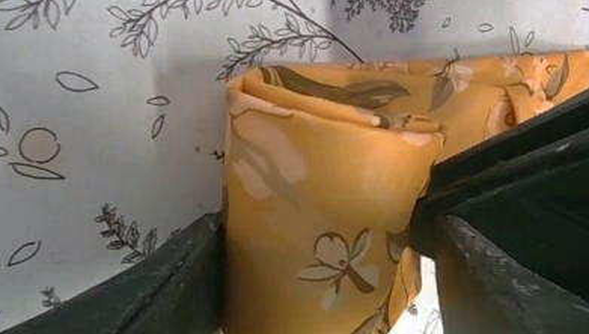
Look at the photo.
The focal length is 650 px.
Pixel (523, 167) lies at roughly 13.6 cm from the camera.
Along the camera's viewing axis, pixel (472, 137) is 19.6 cm out.
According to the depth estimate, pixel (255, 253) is 13.1 cm from the camera.
